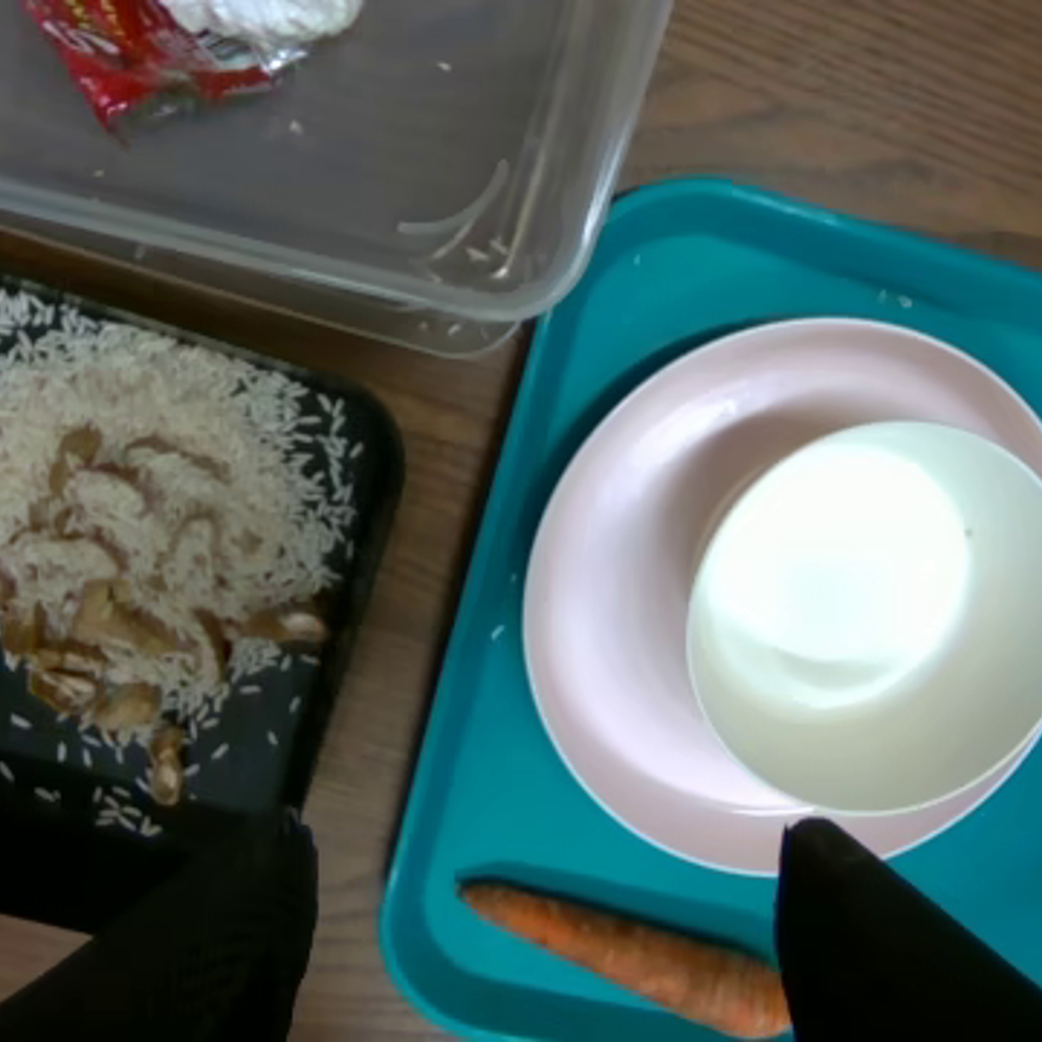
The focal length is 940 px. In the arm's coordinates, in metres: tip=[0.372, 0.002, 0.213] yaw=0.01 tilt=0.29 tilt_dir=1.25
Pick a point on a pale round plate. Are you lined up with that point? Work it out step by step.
Pale round plate: pixel (606, 626)
Where the gripper would land: (485, 512)
Gap right in the image: about 0.039 m
Gap up in the image: about -0.038 m
Image right, in the arm's axes = (cos(yaw), sin(yaw)) = (cos(0.01), sin(0.01)) = (1.000, 0.010)
Image up, in the arm's axes = (-sin(yaw), cos(yaw)) = (-0.010, 1.000)
Move = gap right * image right + gap up * image up = 0.039 * (1.000, 0.010) + (-0.038) * (-0.010, 1.000) = (0.039, -0.038) m
Target = tip + move = (0.372, 0.002) + (0.039, -0.038) = (0.411, -0.036) m
Length of the move = sqrt(0.039^2 + (-0.038)^2) = 0.054 m
Lined up (within 0.02 m)? 0.054 >= 0.02, so no
